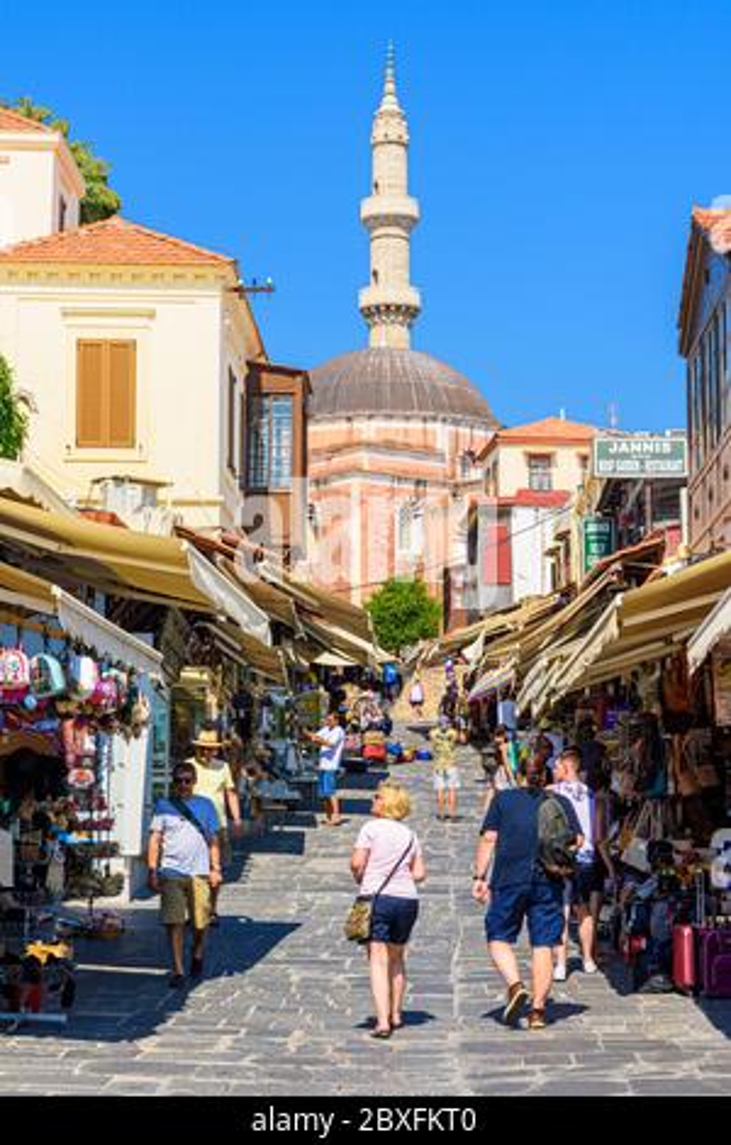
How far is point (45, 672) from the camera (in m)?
9.961
